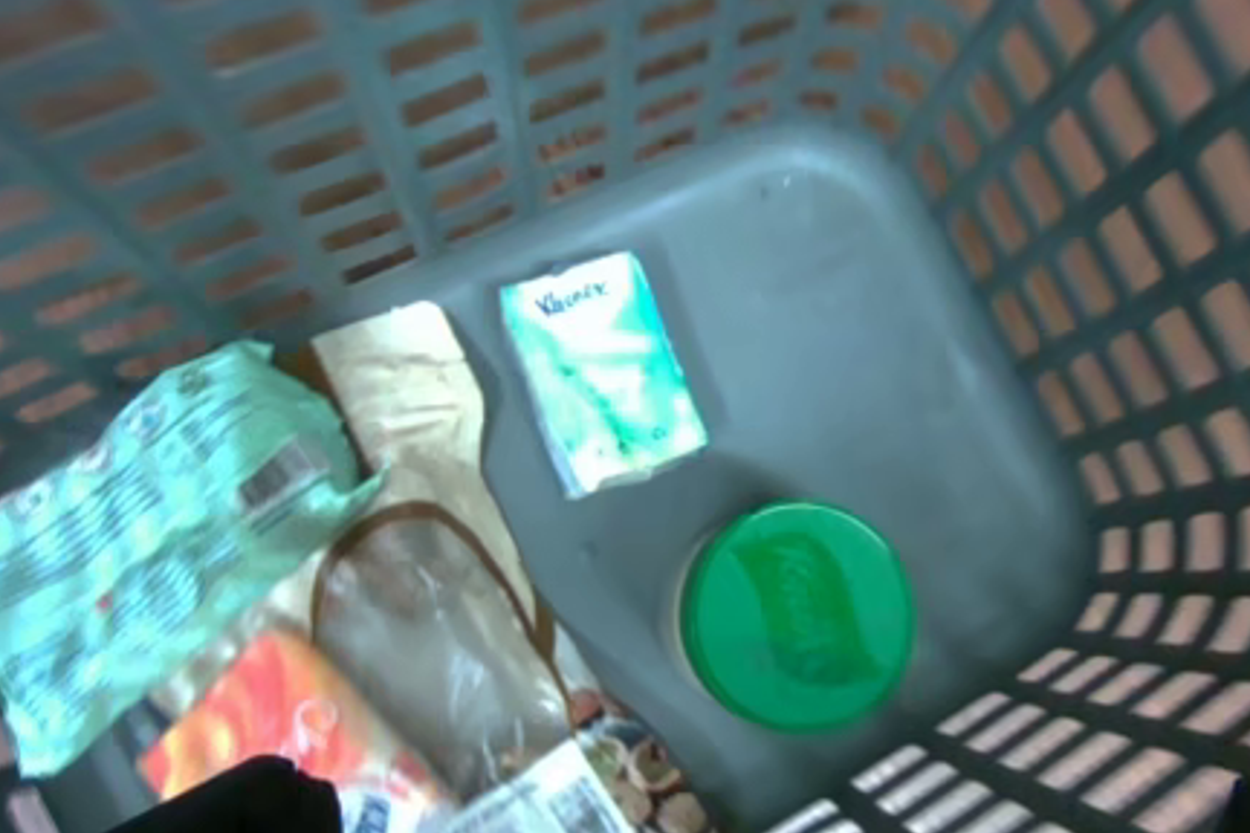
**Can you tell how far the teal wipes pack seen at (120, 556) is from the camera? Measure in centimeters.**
26.9 cm

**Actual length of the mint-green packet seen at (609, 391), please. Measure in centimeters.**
7.6 cm

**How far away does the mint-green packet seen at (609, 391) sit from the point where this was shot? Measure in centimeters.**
32.1 cm

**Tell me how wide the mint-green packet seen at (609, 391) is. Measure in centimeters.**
5.1 cm

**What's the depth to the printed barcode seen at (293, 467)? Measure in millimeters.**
276 mm

